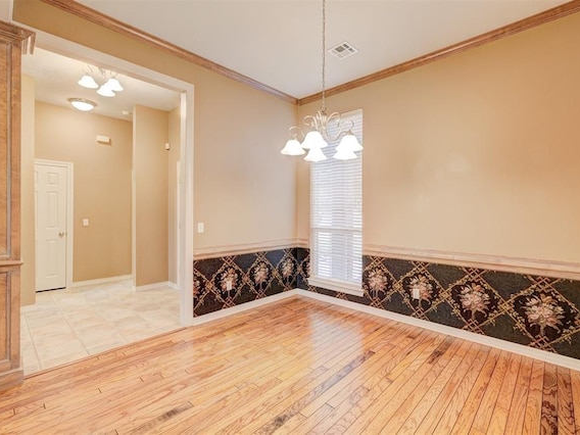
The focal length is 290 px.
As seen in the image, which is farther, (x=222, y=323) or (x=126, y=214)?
(x=126, y=214)

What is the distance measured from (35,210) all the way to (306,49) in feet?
16.1

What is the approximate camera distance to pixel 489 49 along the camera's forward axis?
2.98 meters

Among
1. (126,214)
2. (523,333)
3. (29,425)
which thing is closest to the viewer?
(29,425)

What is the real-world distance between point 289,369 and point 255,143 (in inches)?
117

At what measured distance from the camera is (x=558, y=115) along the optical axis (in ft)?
8.58

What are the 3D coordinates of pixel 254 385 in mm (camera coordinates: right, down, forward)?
(-279, 1343, 2365)

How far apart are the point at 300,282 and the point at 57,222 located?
14.5ft

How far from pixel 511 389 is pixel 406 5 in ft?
10.9

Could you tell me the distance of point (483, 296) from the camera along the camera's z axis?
9.97 ft

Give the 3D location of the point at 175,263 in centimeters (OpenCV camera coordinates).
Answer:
(-213, 87, 556)

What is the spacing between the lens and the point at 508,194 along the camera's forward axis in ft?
9.44

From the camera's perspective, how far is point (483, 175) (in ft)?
9.93

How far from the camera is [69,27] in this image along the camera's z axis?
2.71m

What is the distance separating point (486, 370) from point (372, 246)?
181 centimetres

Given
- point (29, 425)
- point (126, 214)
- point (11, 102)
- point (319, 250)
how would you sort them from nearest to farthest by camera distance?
point (29, 425) → point (11, 102) → point (319, 250) → point (126, 214)

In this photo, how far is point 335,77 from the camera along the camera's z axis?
156 inches

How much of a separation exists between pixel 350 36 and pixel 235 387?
347 centimetres

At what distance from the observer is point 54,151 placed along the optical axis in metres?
5.32

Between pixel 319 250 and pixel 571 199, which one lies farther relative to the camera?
pixel 319 250

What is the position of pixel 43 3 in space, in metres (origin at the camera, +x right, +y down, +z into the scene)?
(-2.09, -1.82, 2.58)

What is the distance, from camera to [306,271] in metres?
4.75

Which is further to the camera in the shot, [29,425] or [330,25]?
[330,25]
